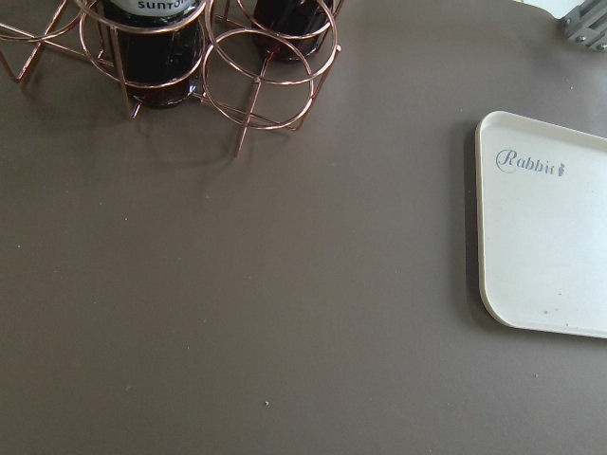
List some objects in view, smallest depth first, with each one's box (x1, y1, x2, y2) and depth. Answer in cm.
1. dark glass bottle: [102, 0, 203, 107], 30.6 cm
2. dark glass bottle: [254, 0, 333, 62], 35.1 cm
3. copper wire bottle rack: [0, 0, 345, 156], 36.8 cm
4. white rectangular tray: [476, 112, 607, 337], 46.0 cm

